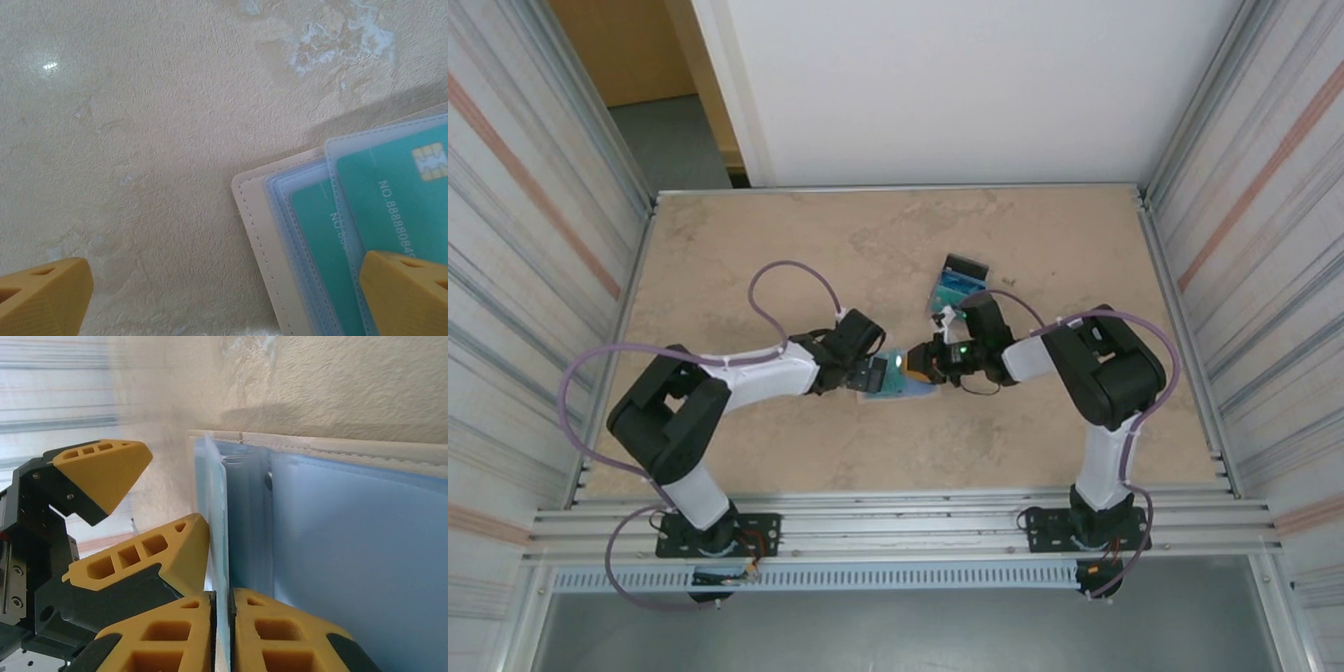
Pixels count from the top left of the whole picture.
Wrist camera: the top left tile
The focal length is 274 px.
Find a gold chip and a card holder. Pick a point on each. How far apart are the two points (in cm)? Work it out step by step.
Gold chip: pixel (428, 163), depth ≈ 8.5 cm
Card holder: pixel (253, 238), depth ≈ 10.8 cm
Offset in the image plane ≈ 6.1 cm
Depth offset = 10.8 - 8.5 = 2.3 cm
Straight-line distance = √(offset in the image plane² + depth offset²) = √(6.1² + 2.3²) = 6.5 cm
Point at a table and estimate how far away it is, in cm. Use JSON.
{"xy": [141, 126], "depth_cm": 11.5}
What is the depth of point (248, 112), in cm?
11.1
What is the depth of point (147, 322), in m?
0.110
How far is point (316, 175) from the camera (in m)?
0.098
